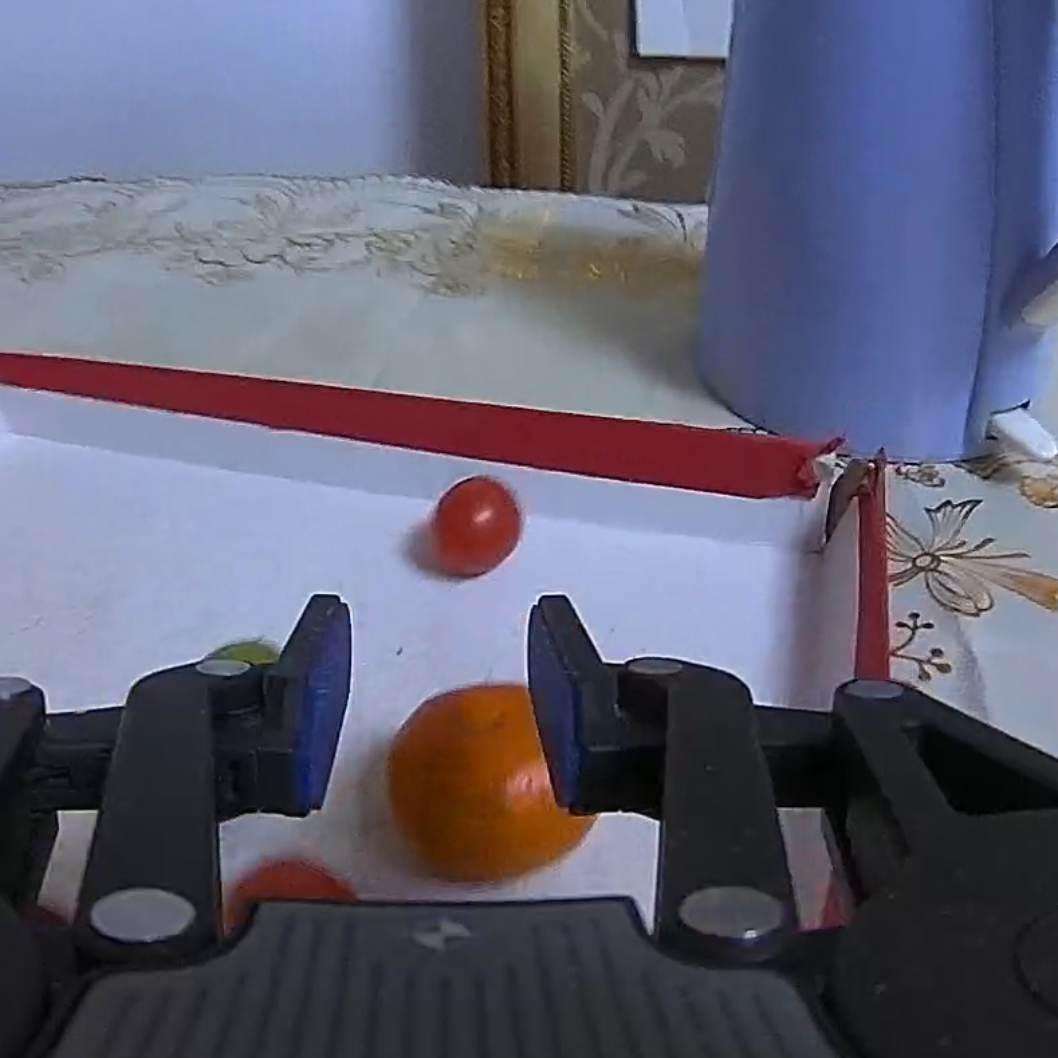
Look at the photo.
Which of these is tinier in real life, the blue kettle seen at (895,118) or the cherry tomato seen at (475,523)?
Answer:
The cherry tomato
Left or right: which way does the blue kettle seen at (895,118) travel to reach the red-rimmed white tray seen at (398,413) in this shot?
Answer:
Left
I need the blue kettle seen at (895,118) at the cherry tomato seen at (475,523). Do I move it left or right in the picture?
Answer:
Left
